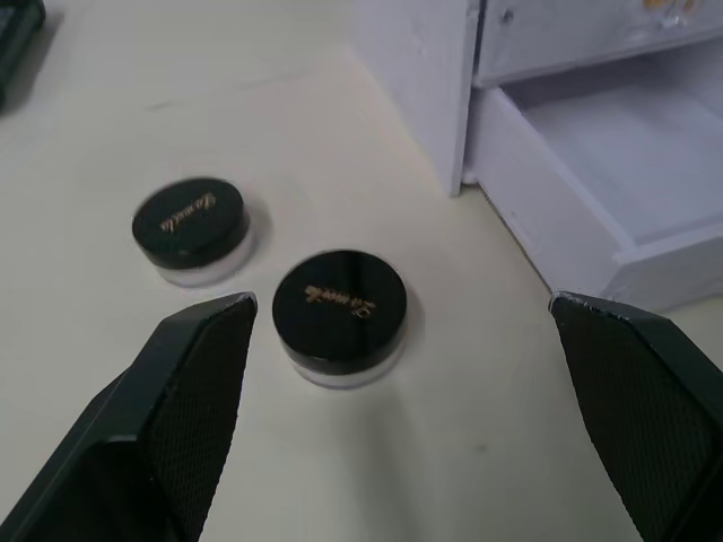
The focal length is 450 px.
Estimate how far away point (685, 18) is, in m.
0.192
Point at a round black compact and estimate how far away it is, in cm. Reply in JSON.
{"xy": [340, 304], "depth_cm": 17.6}
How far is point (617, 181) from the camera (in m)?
0.215
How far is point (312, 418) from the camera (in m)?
0.170
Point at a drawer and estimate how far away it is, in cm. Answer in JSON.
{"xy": [595, 160], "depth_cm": 22.4}
